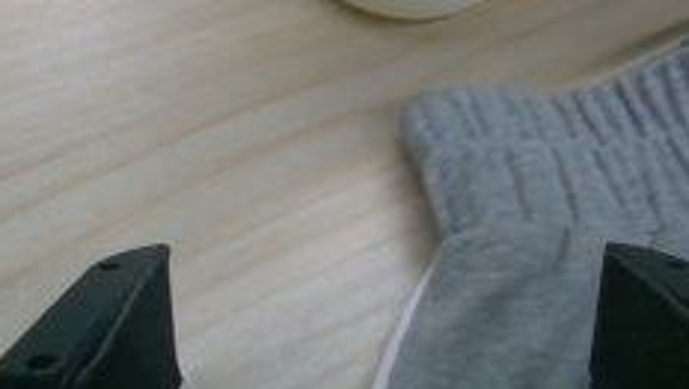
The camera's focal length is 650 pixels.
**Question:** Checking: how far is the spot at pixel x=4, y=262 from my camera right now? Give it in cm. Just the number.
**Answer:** 13.6

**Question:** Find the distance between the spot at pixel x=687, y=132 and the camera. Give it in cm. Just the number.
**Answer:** 16.1

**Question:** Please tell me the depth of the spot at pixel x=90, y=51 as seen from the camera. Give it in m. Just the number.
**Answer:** 0.166

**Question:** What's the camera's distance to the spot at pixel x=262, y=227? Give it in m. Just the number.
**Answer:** 0.147

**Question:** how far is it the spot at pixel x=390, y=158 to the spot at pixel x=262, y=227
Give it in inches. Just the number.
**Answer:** 1.4

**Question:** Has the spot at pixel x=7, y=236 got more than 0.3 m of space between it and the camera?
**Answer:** No

